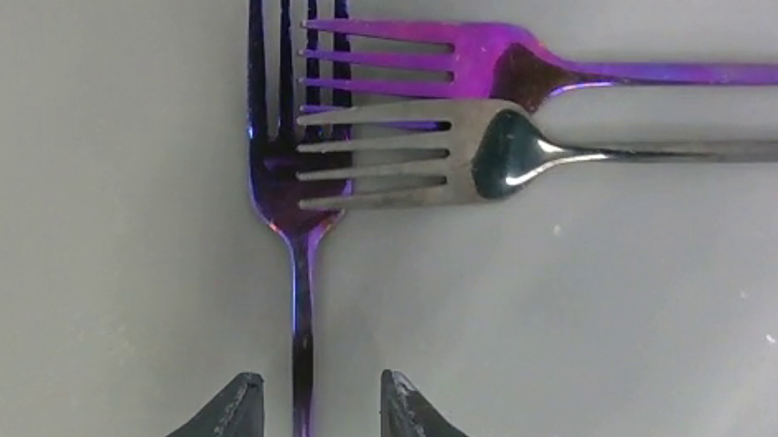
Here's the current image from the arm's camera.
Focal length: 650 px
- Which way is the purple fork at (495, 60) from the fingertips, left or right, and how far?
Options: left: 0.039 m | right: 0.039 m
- right: 0.039 m
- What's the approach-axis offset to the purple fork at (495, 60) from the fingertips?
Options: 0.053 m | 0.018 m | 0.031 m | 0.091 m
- 0.053 m
